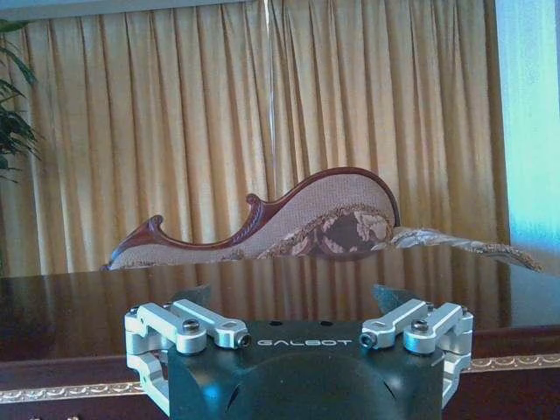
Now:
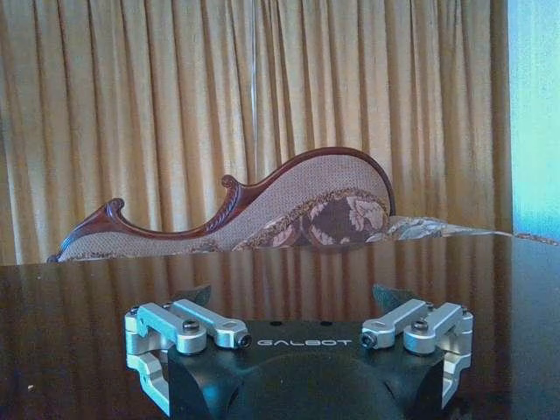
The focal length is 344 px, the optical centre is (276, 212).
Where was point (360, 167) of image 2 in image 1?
[366, 185]
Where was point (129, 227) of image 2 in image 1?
[168, 240]
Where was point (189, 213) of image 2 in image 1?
[216, 227]
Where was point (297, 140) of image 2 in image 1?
[311, 160]
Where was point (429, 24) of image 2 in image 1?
[429, 52]
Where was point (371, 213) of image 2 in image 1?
[376, 226]
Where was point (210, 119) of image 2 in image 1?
[234, 143]
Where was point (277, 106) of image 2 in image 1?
[293, 129]
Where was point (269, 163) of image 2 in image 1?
[287, 181]
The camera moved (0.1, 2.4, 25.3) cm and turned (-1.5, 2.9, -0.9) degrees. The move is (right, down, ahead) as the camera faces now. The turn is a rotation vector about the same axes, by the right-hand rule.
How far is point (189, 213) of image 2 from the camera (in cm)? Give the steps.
In image 1: (216, 227)
Lens distortion: small
Without the rotation = (216, 227) rotated by (1.5, -2.9, 0.9) degrees = (198, 217)
Shift in x = 198 - 189 = 9 px, too small to triangulate
Estimated depth ≈ 220.2 cm
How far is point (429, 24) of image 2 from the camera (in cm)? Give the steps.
In image 1: (429, 52)
Lens distortion: small
Without the rotation = (429, 52) rotated by (1.5, -2.9, 0.9) degrees = (413, 47)
Shift in y = 47 - 24 = 23 px
Pixels from centre = 47 - 212 = -165 px
Depth = (focal length · move down - pixels from centre · move ahead) / shift = (344 · 2.4 - (-165) · 25.3) / 23 = (825.6 - (-4174.5)) / 23 = 5000.1 / 23 = 217.4 cm
